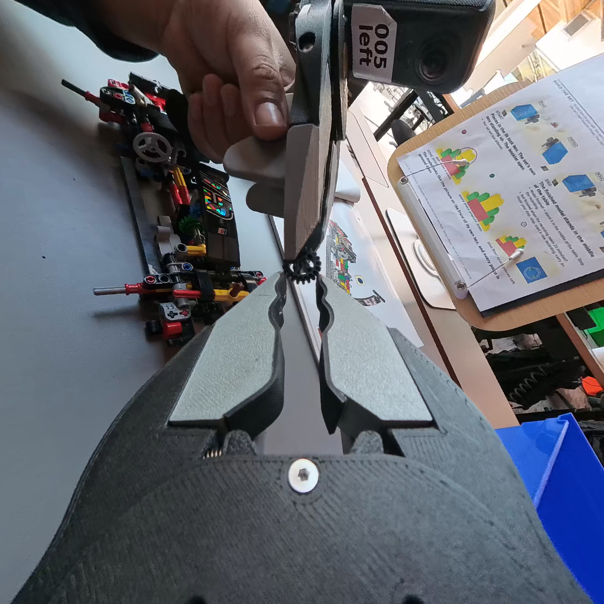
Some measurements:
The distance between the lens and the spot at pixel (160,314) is 0.17 metres.
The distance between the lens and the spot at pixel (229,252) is 0.18 metres.
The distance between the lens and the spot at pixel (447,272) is 0.37 metres.
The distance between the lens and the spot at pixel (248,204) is 0.18 metres.
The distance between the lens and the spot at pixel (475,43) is 0.14 metres.
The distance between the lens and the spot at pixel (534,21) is 4.27 metres.
